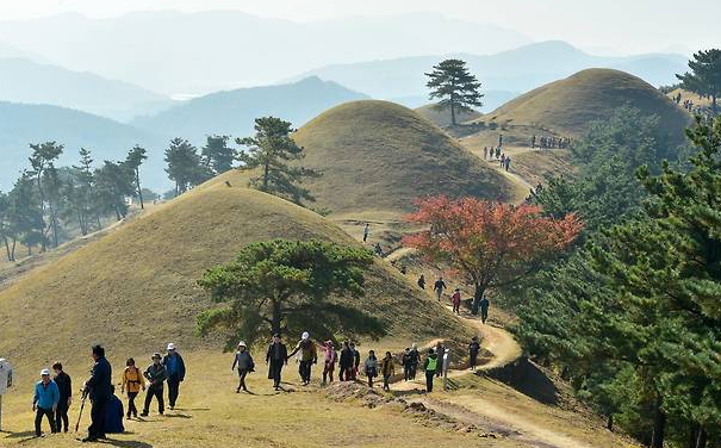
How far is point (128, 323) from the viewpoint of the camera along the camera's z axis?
41854 millimetres

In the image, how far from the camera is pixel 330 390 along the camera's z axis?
91.9 feet

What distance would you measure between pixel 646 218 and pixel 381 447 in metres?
28.4

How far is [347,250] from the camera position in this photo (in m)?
33.2

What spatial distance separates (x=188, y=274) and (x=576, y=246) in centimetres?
3139

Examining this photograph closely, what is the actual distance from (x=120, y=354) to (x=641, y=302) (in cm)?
2579

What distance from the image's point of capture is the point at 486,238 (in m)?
54.7

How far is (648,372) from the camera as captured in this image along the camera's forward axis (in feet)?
91.0

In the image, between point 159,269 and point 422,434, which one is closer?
point 422,434

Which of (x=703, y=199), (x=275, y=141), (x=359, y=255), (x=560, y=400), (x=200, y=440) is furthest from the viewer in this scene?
(x=275, y=141)

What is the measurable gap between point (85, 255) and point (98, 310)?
1012 cm

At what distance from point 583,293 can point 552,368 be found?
9433 millimetres

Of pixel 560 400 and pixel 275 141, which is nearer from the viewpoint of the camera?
pixel 560 400

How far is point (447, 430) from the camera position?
22.7 metres

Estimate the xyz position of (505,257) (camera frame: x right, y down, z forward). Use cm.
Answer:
(1100, 257, 5632)

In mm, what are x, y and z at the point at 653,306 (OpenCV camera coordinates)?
(10321, 2916, 26253)

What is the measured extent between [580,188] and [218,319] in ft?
166

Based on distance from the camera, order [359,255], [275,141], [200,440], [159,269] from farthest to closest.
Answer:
1. [275,141]
2. [159,269]
3. [359,255]
4. [200,440]

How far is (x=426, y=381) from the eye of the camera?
32196 mm

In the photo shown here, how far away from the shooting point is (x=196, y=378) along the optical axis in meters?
33.3

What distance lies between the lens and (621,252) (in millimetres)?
36573

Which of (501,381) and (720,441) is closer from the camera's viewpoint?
(720,441)

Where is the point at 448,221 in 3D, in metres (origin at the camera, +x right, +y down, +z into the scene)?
(6.96, -0.24, 58.74)
